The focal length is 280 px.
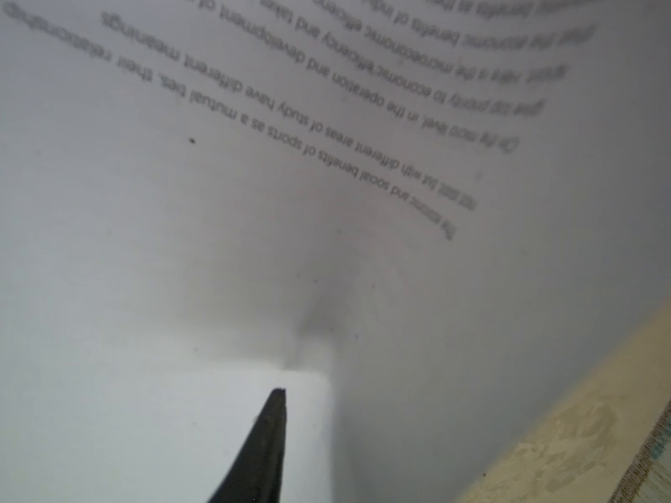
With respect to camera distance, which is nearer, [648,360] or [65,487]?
[65,487]

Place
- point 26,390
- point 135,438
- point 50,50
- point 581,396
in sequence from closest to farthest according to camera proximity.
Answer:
point 50,50, point 26,390, point 135,438, point 581,396

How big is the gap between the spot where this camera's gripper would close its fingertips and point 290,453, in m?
0.051

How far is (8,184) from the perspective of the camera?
0.063 metres

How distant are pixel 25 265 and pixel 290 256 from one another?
7.2 centimetres

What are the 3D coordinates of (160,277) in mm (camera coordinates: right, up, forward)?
(-56, -8, 86)

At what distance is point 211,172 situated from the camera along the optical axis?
0.257ft

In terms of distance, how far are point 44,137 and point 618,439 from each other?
1.150 feet

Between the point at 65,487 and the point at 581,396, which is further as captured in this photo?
the point at 581,396

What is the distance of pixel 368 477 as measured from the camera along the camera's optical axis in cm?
6.8

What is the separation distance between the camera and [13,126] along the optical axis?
2.36 inches

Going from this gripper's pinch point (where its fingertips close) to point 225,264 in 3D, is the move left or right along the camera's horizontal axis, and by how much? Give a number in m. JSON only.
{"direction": "left", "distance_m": 0.029}

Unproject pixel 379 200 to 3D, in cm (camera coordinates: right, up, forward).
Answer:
(1.5, 1.6, 9.8)

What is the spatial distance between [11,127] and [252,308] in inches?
3.01

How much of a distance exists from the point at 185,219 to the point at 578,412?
251 millimetres

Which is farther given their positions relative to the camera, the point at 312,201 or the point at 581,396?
the point at 581,396

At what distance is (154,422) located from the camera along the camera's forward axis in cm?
10.3

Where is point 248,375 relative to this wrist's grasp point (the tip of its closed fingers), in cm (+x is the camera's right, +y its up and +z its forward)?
(-2.7, 0.3, 1.6)

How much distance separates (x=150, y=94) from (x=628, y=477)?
15.67 inches

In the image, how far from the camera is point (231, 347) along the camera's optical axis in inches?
4.13

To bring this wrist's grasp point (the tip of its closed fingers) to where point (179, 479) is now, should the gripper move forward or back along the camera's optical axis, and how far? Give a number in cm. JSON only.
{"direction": "forward", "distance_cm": 2.0}

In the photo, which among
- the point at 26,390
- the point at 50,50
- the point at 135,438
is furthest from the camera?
the point at 135,438

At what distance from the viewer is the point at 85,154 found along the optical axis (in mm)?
67

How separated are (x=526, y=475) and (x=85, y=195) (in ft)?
0.919

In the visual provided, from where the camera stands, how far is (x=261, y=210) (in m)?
0.087

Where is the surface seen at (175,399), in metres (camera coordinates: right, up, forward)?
(-0.060, -0.052, 0.103)

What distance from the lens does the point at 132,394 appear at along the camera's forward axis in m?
0.096
